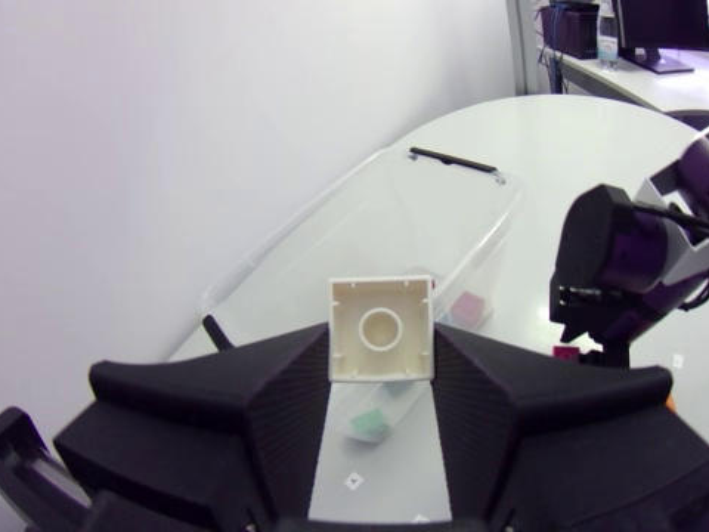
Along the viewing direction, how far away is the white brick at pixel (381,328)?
10.1 cm, roughly.
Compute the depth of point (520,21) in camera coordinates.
It's roughly 61.8 cm from the lens.
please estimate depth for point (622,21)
Around 59.6 cm.
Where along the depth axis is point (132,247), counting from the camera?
It's about 42.6 cm away.
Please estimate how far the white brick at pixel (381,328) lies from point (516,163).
Estimated: 59.7 cm.
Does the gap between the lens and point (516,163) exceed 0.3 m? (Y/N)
Y
